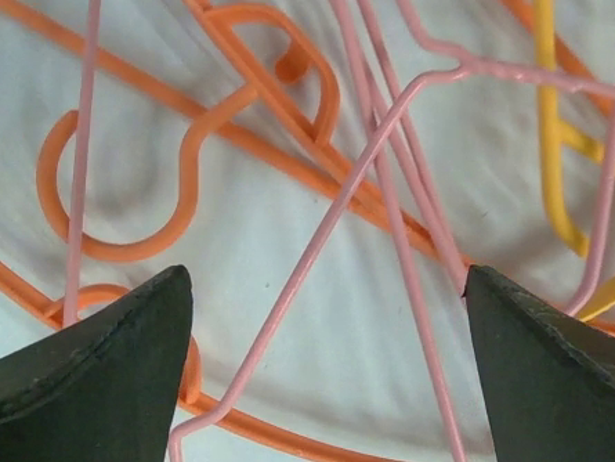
- If I'm looking through this camera, how far away is point (x=21, y=31)? Tell me briefly.
- The z-distance from the camera to point (x=21, y=31) is 24 cm.
- Please report the distance between the lens and point (x=387, y=246). Use a full sentence.
- The estimated depth of point (x=387, y=246) from the camera is 23 cm.
- Would you say point (x=188, y=461) lies more than 50 cm from where the camera is?
- no
- Find the distance between point (x=147, y=242) and the camera. Use a full sentence.
- In this image, the depth of point (x=147, y=242) is roughly 23 cm.
- Estimate the distance between the camera and point (x=212, y=425). Use a full sentence.
- The distance between the camera and point (x=212, y=425) comes out to 24 cm.
- Point (x=187, y=78) — depth? Tell me briefly.
- The camera is separated from point (x=187, y=78) by 24 cm.
- How far is point (x=147, y=242) located from point (x=21, y=31)? Tell me briefly.
- Straight-line distance, point (x=147, y=242) to point (x=21, y=31): 10 cm.
